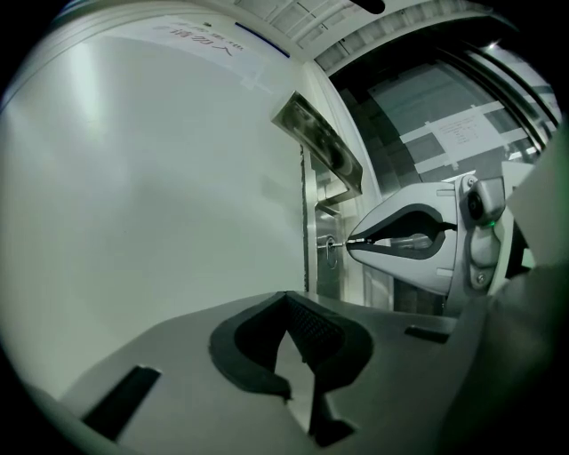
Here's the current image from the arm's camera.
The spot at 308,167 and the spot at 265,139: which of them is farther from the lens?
spot at 308,167
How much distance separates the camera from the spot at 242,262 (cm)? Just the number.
10
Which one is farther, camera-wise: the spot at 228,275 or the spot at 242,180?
spot at 242,180
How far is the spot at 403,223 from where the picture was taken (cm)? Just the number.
11
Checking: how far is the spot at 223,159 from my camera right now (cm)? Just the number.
10
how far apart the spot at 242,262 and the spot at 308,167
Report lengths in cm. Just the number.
15
